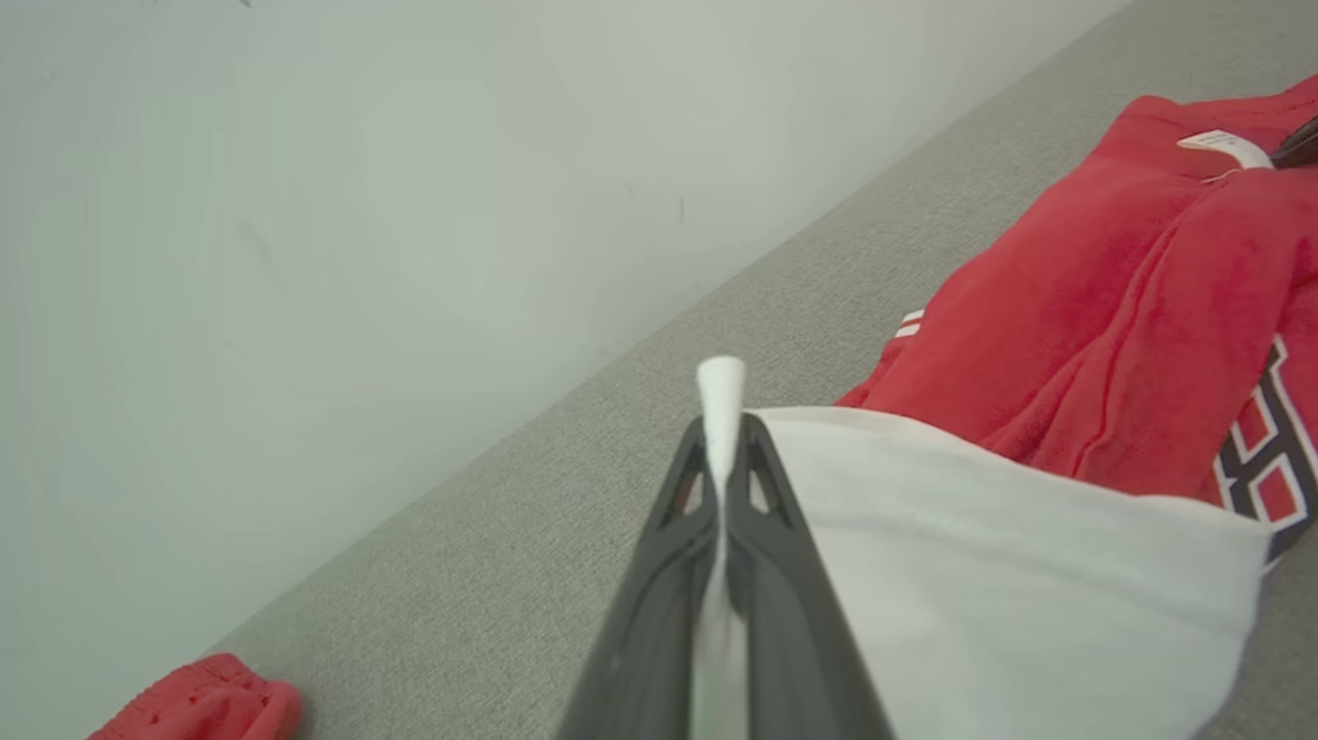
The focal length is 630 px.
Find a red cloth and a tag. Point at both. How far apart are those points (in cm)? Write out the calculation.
Red cloth: at (1195, 316), depth: about 17.6 cm
Tag: at (1218, 141), depth: about 23.5 cm
Difference across the image: about 9.4 cm
Depth difference = 23.5 - 17.6 = 5.9 cm
Straight-line distance = sqrt(difference across the image^2 + depth difference^2) = sqrt(9.4^2 + 5.9^2) = 11.1 cm
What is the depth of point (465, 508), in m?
0.32
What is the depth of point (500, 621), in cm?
24.2
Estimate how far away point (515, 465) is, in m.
0.33
